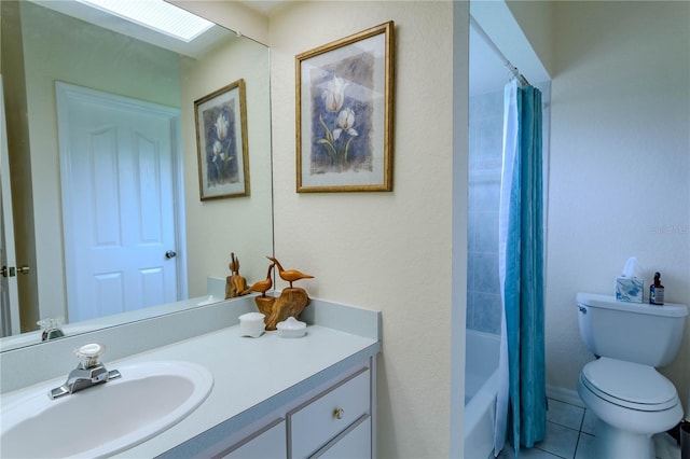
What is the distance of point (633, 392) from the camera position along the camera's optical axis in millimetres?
1525

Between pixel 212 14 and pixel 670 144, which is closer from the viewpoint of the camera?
pixel 212 14

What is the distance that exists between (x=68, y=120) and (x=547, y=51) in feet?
8.07

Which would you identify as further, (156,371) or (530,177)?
(530,177)

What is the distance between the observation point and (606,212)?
2.05m

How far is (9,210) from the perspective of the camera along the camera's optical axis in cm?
93

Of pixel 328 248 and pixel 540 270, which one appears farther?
pixel 540 270

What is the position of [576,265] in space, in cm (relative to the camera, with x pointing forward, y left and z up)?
(216, -149, -23)

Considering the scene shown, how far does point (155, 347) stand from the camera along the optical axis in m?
1.17

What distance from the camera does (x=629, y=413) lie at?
1472 millimetres

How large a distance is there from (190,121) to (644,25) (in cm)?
251

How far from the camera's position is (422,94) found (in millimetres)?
1090

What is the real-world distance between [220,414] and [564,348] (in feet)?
7.62

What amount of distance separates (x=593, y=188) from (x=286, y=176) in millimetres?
1899

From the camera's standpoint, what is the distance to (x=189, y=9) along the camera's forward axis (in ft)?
4.11

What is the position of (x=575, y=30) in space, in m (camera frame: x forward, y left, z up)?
(2.13, -1.46, 1.26)

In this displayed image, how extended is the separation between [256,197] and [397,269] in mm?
765

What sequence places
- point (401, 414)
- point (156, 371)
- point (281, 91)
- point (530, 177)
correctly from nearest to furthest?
1. point (156, 371)
2. point (401, 414)
3. point (281, 91)
4. point (530, 177)

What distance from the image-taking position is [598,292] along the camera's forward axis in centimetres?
209

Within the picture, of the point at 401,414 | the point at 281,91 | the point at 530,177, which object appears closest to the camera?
the point at 401,414

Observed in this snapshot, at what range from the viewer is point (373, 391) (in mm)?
1214

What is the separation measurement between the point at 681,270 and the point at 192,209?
8.31ft

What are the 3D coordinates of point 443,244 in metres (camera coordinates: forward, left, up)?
(1.06, -0.31, -0.05)
